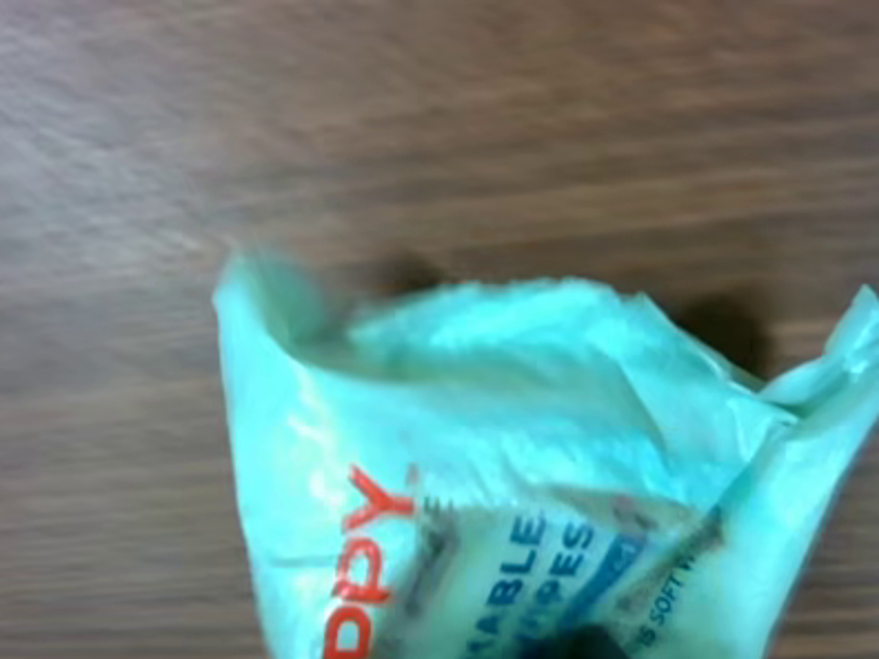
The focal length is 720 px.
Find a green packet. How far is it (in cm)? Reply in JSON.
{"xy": [522, 475], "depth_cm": 7.5}
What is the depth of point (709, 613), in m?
0.087
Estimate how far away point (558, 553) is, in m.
0.075
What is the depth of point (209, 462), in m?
0.111
